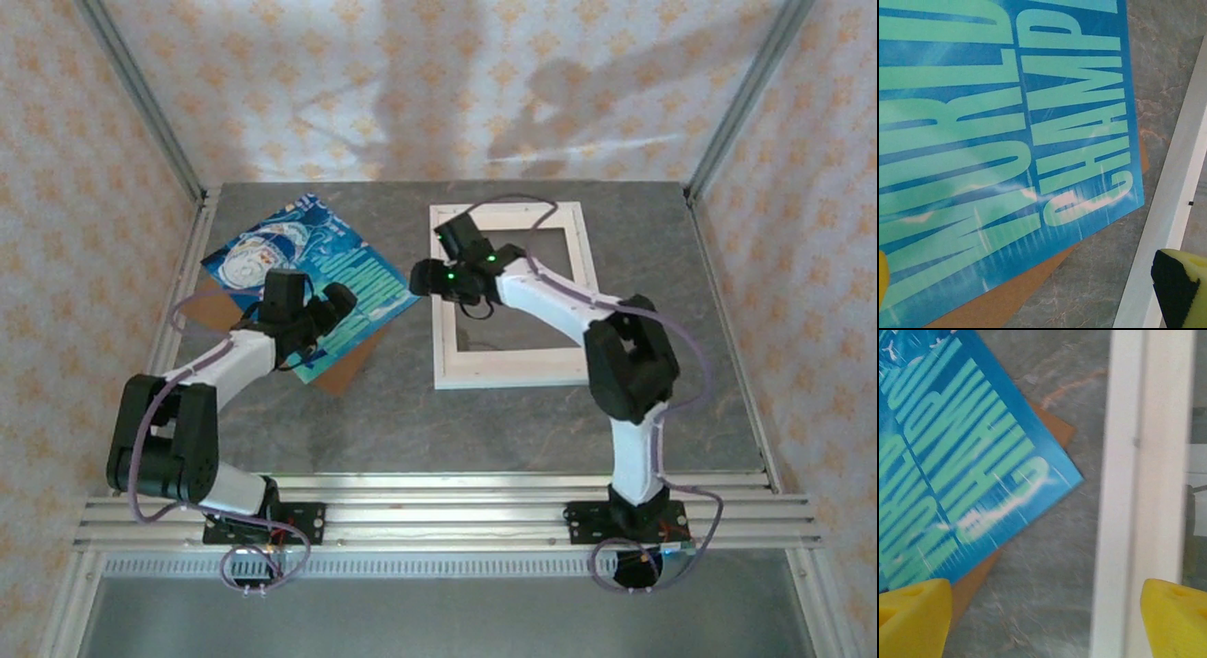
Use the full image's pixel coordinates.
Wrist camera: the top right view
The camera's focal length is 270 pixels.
lateral offset of the backing board at pixel (999,301) from the gripper fingers?
left by 1.2 cm

What's the end-effector-frame vertical offset between the gripper's line and the backing board at pixel (999,301)?
down by 7.7 cm

So how far away from us is the backing board at pixel (999,301) in this picture?
about 16.6 cm

